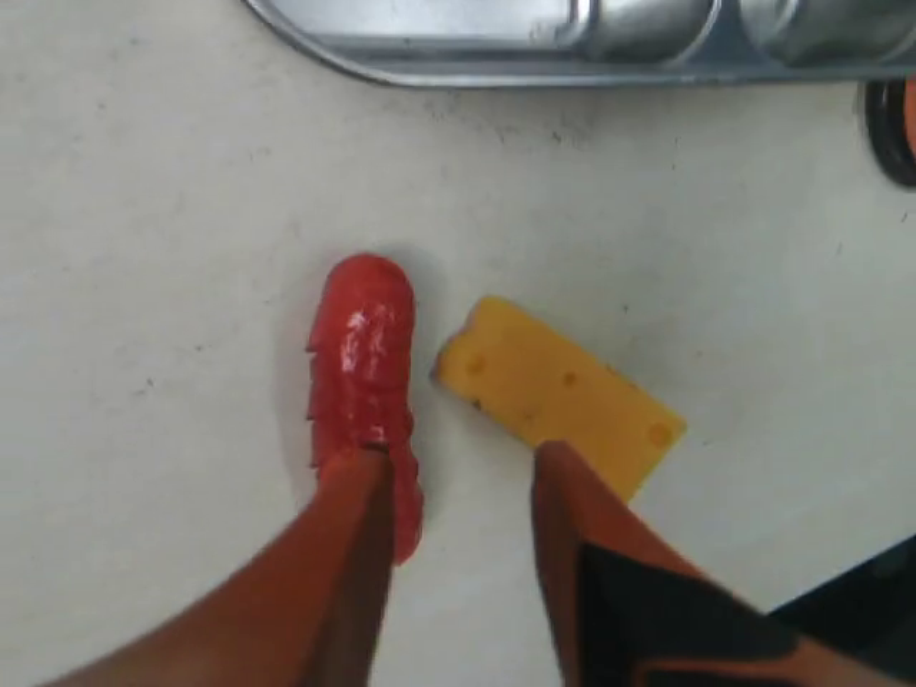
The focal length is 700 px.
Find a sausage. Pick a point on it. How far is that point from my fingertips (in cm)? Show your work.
Where the fingertips would meet: pixel (466, 499), depth ≈ 12.0 cm
Sausage: pixel (365, 358), depth ≈ 18.6 cm
Forward = object depth − fingertip depth = 18.6 − 12.0 = 6.6 cm
Right of the fingertips ≈ -2.6 cm
Down from the fingertips ≈ -1.9 cm
Distance = √(forward² + right² + down²) = √(6.6² + (-2.6)² + (-1.9)²) = 7.3 cm
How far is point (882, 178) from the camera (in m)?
0.289
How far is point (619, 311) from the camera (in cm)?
24.4
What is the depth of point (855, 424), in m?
0.311
